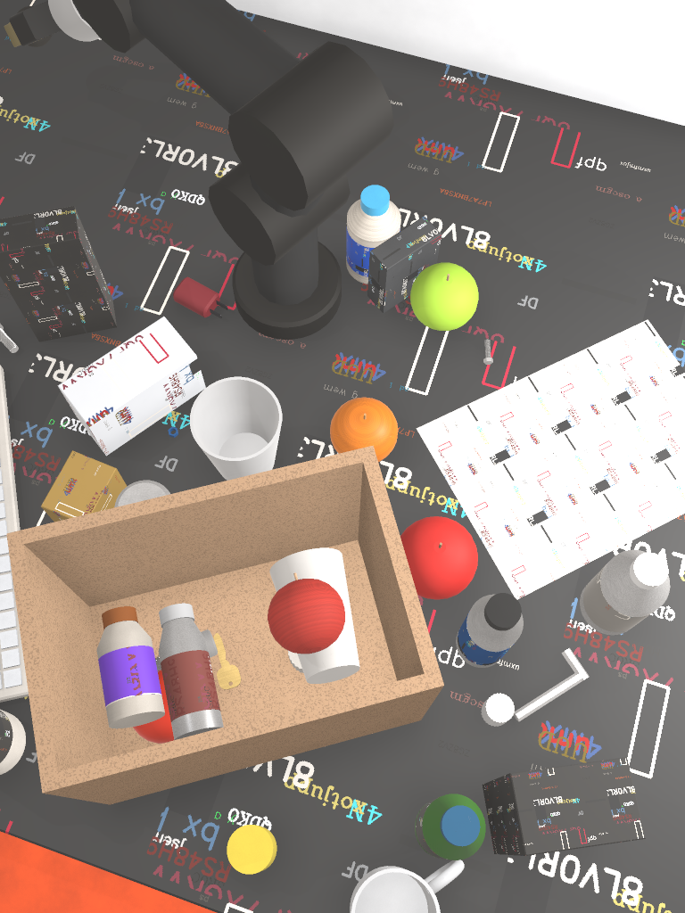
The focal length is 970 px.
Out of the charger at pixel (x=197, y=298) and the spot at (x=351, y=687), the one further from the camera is the charger at pixel (x=197, y=298).
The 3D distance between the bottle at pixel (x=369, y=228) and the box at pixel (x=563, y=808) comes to 23 in.
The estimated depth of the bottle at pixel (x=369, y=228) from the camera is 40 in.
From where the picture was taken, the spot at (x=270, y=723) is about 28 in away.
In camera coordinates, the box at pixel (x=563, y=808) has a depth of 29 in.
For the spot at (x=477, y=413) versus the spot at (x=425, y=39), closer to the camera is the spot at (x=477, y=413).
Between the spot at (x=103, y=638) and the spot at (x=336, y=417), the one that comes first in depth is the spot at (x=103, y=638).
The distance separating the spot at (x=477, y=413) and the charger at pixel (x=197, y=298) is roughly 13 in.
